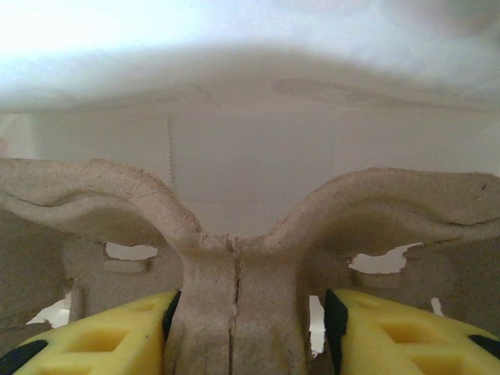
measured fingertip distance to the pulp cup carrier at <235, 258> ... 2.6 cm
